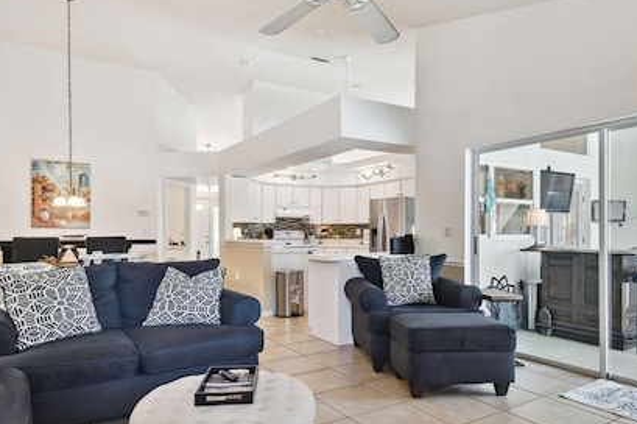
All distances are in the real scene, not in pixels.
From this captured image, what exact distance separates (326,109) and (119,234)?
465 cm

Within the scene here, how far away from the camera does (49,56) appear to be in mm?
7159

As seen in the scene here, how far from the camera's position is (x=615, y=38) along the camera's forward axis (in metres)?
3.34

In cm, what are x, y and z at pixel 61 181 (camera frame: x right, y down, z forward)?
(-405, -46, 713)

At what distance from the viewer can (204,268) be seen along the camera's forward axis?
3670 millimetres

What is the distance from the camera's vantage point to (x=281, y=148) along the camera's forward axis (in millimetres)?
5785

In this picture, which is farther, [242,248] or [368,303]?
[242,248]

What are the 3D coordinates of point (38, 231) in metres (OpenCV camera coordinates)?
(-4.33, 0.32, 6.96)

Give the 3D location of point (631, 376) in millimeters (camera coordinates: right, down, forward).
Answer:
(2500, 1313, 3343)

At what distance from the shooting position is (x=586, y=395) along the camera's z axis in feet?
9.98

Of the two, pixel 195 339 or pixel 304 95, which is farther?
pixel 304 95

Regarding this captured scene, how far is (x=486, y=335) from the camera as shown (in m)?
3.04

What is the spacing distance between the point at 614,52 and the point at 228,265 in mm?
5900

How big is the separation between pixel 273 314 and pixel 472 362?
3592 mm

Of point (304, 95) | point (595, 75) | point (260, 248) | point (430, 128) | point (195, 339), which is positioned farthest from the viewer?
point (304, 95)

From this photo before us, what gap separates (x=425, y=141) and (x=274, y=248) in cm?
260

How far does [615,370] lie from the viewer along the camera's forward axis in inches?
136

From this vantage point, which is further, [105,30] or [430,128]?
[105,30]

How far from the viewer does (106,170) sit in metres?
7.50

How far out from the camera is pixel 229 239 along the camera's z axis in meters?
7.31

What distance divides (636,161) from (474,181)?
1423mm

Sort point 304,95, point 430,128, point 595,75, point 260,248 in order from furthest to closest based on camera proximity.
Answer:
1. point 304,95
2. point 260,248
3. point 430,128
4. point 595,75

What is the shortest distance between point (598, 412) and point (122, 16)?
6.48 metres
